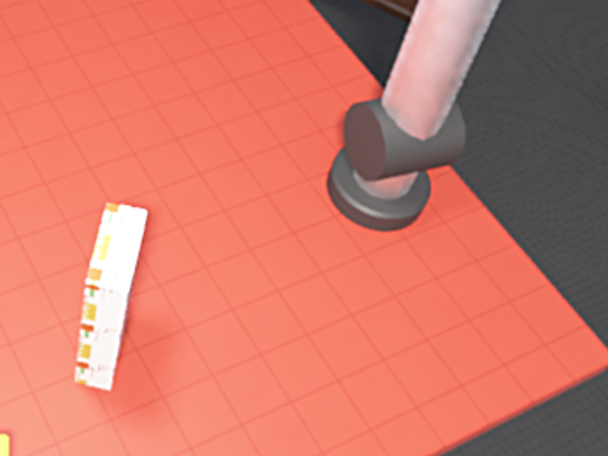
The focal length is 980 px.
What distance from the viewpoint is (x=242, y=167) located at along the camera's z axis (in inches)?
47.00

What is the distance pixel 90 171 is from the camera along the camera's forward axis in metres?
1.14

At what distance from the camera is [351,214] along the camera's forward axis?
3.841 ft

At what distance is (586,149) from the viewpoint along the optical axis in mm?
2684

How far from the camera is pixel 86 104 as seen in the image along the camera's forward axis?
119.4 centimetres

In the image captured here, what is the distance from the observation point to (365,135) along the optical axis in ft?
3.62

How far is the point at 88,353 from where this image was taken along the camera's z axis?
92.9 centimetres
